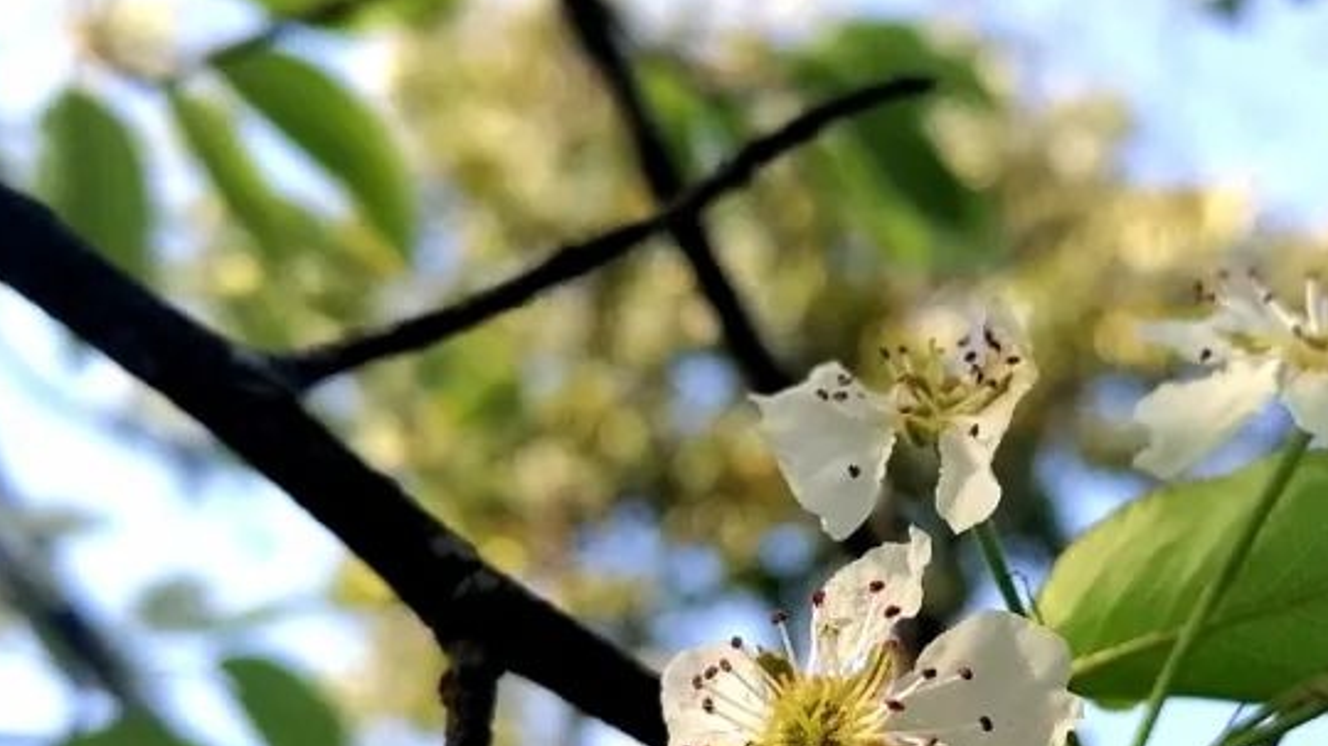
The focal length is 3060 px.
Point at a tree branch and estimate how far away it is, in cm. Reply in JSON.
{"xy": [585, 249], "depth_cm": 18.1}
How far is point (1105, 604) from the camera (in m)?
0.182
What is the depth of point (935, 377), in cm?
19.1
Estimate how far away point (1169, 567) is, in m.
0.184
